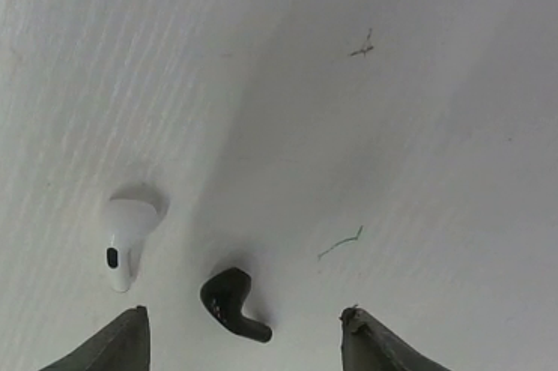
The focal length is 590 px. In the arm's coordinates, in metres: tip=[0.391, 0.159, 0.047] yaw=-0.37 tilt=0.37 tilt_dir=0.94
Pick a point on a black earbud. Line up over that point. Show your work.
Black earbud: at (236, 305)
Spot straight below the gripper: (233, 247)
Gap right in the picture: about 0.001 m
Gap up in the picture: about -0.016 m
Picture right, in the arm's axes = (cos(yaw), sin(yaw)) = (cos(-0.37), sin(-0.37)) = (0.932, -0.362)
Picture up, in the arm's axes = (-sin(yaw), cos(yaw)) = (0.362, 0.932)
Move = gap right * picture right + gap up * picture up = 0.001 * (0.932, -0.362) + (-0.016) * (0.362, 0.932) = (-0.005, -0.015) m
Goal = tip + move = (0.391, 0.159) + (-0.005, -0.015) = (0.386, 0.144) m
Distance to move = sqrt((-0.005)^2 + (-0.015)^2) = 0.016 m
Lined up to begin with (within 0.02 m)? 0.016 < 0.02, so yes
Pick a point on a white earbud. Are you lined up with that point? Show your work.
White earbud: at (125, 236)
Spot straight below the gripper: (233, 247)
Gap right in the picture: about -0.030 m
Gap up in the picture: about 0.011 m
Picture right, in the arm's axes = (cos(yaw), sin(yaw)) = (cos(-0.37), sin(-0.37)) = (0.932, -0.362)
Picture up, in the arm's axes = (-sin(yaw), cos(yaw)) = (0.362, 0.932)
Move = gap right * picture right + gap up * picture up = -0.030 * (0.932, -0.362) + 0.011 * (0.362, 0.932) = (-0.024, 0.021) m
Goal = tip + move = (0.391, 0.159) + (-0.024, 0.021) = (0.367, 0.180) m
Distance to move = sqrt((-0.024)^2 + 0.021^2) = 0.032 m
Lined up (within 0.02 m)? 0.032 >= 0.02, so no
